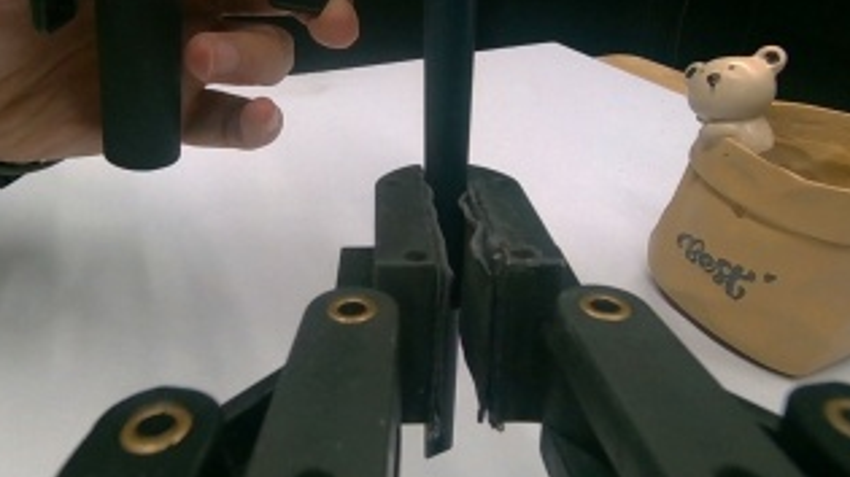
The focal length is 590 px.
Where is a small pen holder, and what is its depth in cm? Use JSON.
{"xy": [797, 246], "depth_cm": 19.0}
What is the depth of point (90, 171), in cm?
34.9
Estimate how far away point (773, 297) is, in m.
0.200
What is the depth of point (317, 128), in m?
0.409
